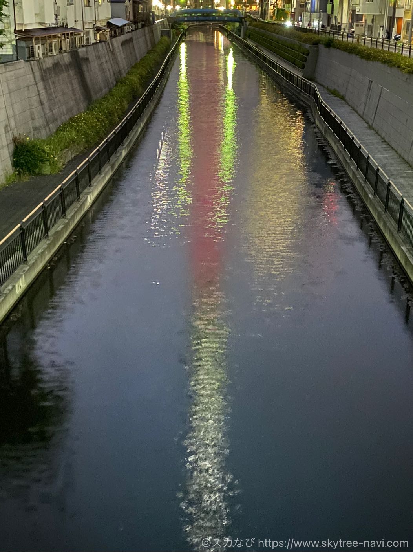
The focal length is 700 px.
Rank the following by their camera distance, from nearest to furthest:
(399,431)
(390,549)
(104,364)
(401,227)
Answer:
(390,549) < (399,431) < (104,364) < (401,227)

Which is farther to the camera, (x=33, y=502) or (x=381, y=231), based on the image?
(x=381, y=231)

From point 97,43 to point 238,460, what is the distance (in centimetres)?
3733

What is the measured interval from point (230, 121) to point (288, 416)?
29.3 metres

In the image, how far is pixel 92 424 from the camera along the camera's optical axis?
10.8 meters

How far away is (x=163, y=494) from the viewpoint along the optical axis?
9.20 m

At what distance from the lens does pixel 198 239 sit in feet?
63.1

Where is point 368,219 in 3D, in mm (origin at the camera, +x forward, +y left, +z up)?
(20922, -4810, 1683)

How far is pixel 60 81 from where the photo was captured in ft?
99.7

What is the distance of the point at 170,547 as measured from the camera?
831cm

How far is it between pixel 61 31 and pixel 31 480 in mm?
33966

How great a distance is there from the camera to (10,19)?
31797mm

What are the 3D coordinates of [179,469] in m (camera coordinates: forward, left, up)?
(9.69, 0.37, -2.66)

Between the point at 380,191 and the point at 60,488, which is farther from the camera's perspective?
the point at 380,191

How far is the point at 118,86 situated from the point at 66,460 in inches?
1378

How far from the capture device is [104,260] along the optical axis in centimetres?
1767

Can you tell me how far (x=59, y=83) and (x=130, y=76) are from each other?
1756cm

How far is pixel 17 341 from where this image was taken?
43.9 ft

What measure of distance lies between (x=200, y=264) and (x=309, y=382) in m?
6.06

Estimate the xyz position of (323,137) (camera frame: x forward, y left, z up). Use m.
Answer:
(34.22, -5.71, 6.73)

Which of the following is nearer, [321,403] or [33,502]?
[33,502]

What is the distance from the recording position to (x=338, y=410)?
36.8 feet

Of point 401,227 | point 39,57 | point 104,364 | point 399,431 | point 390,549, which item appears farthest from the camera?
point 39,57
